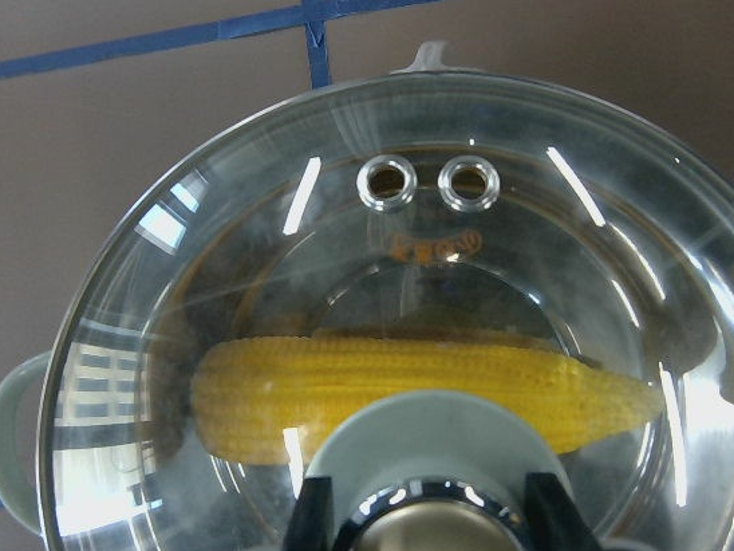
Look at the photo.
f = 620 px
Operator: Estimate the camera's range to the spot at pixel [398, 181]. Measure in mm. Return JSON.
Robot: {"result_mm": 210}
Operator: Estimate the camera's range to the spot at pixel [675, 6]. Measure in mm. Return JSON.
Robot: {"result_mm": 289}
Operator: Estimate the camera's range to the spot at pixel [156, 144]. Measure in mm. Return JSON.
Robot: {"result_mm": 331}
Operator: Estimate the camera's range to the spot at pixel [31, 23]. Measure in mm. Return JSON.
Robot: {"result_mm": 336}
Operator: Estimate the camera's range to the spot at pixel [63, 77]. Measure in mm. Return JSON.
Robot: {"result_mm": 336}
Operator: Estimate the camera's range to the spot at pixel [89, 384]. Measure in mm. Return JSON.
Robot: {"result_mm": 204}
